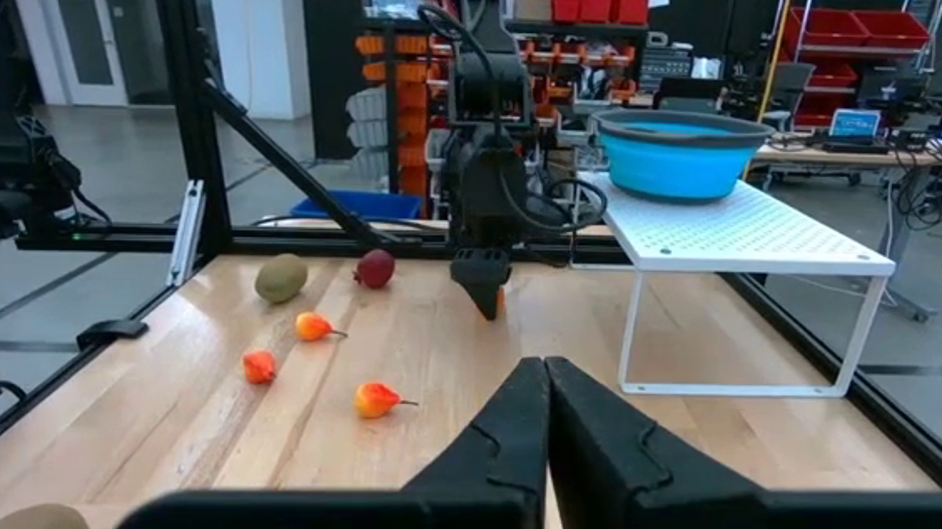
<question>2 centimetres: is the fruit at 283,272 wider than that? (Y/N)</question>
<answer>Y</answer>
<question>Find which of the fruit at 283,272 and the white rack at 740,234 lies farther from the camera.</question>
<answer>the fruit</answer>
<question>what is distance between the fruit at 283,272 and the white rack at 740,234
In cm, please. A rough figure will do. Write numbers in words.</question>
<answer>fifty centimetres</answer>
